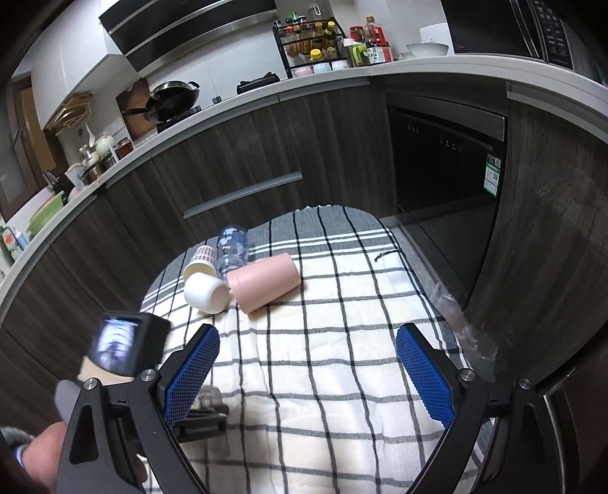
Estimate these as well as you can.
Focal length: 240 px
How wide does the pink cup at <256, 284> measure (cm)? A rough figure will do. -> I'd say 7 centimetres.
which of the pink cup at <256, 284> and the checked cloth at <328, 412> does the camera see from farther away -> It's the pink cup.
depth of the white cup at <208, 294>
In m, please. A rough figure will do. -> 0.36 metres from the camera.
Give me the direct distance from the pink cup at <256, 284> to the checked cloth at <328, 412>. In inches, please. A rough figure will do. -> Roughly 8 inches in a straight line.
